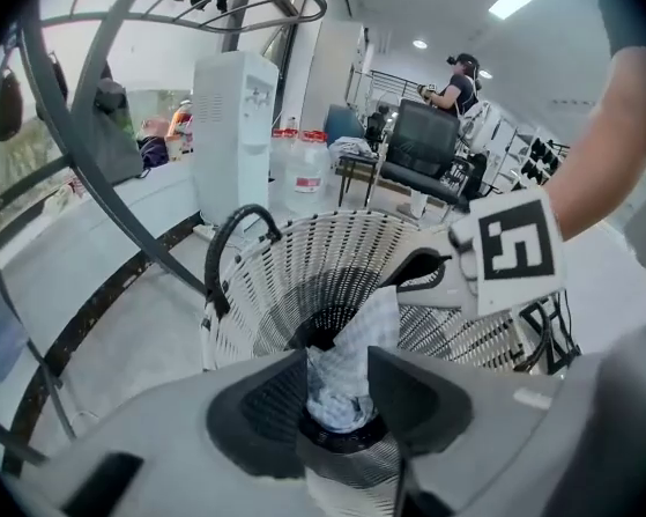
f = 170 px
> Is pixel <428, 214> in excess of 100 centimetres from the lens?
yes
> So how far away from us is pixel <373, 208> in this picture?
It's roughly 155 centimetres from the lens.
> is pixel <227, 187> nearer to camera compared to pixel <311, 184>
yes
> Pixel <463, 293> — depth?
Close to 12 centimetres.
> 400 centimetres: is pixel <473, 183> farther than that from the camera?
no
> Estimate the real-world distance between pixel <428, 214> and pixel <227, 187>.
203 centimetres or so.
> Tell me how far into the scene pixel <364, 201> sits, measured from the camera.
The camera is 165 centimetres from pixel <364, 201>.
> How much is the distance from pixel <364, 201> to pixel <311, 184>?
73 centimetres
